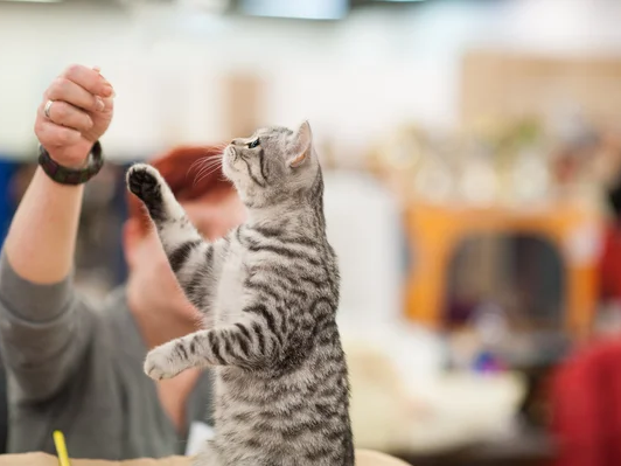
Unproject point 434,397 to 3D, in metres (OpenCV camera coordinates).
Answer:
(0.42, 0.56, 2.61)

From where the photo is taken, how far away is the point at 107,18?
3.61m

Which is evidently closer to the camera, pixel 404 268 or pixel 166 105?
pixel 166 105

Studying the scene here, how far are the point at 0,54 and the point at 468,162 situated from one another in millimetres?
2279

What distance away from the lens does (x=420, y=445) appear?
2356 millimetres

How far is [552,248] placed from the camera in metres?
4.91

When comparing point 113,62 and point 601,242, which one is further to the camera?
point 601,242

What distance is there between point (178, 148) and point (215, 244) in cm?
14

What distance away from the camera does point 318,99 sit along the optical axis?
3.61 m

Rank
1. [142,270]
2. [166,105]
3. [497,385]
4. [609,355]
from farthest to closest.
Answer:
[497,385] > [609,355] > [166,105] > [142,270]

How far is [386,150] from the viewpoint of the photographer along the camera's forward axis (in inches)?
140

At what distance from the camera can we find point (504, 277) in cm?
486

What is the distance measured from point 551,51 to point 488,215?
8.17ft

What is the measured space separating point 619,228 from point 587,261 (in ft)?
3.50

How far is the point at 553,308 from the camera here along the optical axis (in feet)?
14.4

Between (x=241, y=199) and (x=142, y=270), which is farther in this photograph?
(x=142, y=270)

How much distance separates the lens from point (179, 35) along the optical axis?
133 centimetres

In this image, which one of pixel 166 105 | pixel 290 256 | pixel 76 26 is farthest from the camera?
pixel 76 26

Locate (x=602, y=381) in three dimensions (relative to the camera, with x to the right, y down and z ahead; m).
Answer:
(0.85, 0.43, 2.25)

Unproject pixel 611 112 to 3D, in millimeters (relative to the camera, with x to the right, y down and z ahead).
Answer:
(2332, -933, 5974)

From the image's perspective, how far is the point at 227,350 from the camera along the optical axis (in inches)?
17.2

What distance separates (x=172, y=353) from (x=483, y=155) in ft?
10.9

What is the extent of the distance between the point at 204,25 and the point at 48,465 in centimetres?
91
